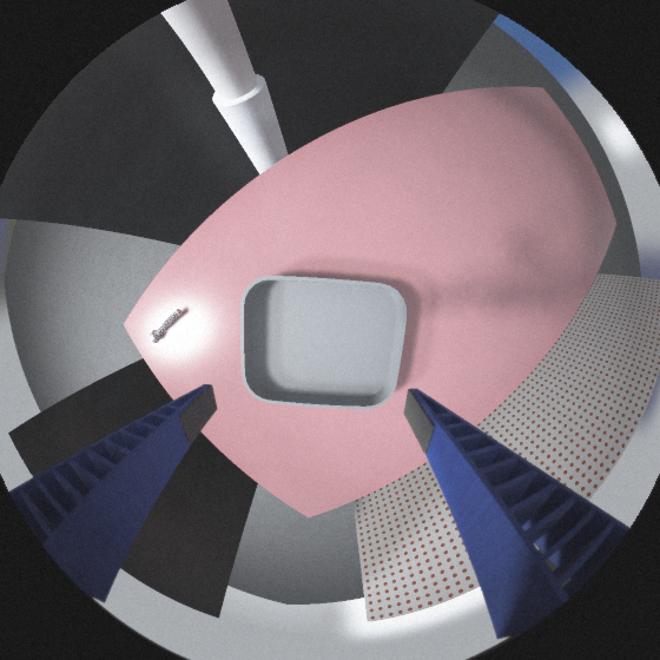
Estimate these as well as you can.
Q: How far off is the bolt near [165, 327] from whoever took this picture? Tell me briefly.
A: Approximately 25.9 cm.
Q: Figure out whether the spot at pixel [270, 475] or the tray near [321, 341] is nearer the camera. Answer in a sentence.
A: The closer one is the tray near [321, 341].
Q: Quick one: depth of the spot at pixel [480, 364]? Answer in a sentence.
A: Its depth is about 29.2 cm.
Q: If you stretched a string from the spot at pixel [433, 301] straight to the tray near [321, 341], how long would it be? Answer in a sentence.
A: It comes to 15.6 cm.
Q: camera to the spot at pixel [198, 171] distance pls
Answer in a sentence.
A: Its depth is about 40.6 cm.
